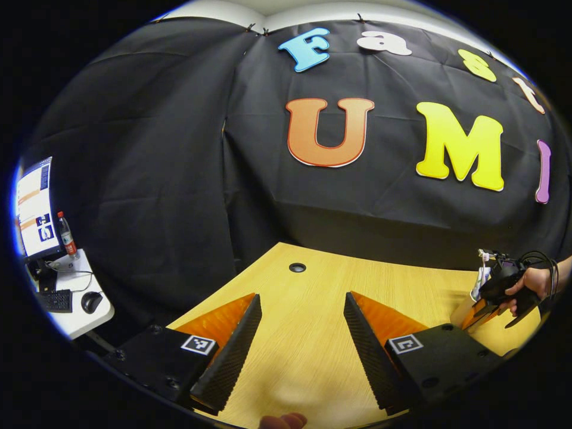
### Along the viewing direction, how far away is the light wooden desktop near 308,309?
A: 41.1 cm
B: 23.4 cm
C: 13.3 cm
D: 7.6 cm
A

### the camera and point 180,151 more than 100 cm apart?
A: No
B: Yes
A

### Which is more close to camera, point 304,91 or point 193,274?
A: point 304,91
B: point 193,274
A

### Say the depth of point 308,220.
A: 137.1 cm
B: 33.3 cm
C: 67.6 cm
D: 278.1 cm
C

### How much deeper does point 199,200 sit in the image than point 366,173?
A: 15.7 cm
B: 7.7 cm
A

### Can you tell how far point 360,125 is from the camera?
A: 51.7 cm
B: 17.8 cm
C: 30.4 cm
A

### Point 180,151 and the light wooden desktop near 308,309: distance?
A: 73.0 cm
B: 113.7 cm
A

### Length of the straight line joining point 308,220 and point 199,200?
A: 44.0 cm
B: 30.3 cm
A

